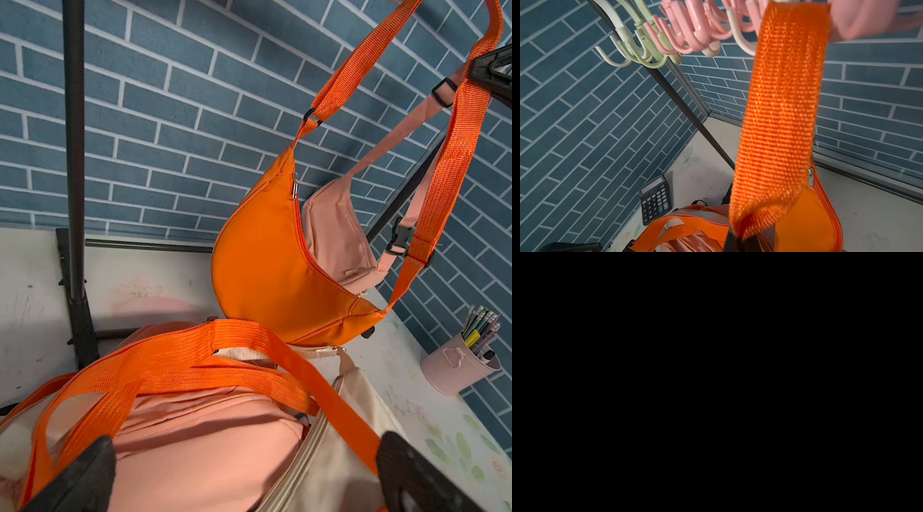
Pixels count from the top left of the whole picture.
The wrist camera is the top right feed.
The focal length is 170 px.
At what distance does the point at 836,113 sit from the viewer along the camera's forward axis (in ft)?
1.34

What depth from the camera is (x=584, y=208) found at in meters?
0.66

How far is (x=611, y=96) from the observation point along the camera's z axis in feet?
2.07

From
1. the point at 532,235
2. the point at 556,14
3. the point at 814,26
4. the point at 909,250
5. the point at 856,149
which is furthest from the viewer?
the point at 532,235

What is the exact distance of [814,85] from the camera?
0.06 metres

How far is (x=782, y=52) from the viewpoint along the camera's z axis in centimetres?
6.4

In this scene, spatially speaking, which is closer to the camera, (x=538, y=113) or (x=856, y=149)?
(x=856, y=149)

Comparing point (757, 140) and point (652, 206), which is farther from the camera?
point (652, 206)

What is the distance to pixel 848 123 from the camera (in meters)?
0.41

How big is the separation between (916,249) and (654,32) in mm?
605

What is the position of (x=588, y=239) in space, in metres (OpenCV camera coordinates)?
(-0.488, 0.389, 0.686)

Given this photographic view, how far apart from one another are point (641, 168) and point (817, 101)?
0.81 metres

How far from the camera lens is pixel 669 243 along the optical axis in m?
0.42

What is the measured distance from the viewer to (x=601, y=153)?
2.133ft

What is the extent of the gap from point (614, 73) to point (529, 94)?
0.20m

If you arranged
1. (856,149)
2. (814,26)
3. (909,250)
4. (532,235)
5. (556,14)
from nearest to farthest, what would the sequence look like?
(814,26) < (909,250) < (856,149) < (556,14) < (532,235)

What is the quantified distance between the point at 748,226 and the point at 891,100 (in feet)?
1.28

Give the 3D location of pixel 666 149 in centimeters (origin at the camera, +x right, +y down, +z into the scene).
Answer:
(-24.9, 10.4, 82.5)

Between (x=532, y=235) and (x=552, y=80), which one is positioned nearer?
(x=552, y=80)

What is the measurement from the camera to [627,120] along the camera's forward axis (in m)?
0.68

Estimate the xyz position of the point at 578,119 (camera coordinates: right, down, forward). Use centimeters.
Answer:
(-43.8, -2.0, 58.4)

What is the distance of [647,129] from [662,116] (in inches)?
3.17

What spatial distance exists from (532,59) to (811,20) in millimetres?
679
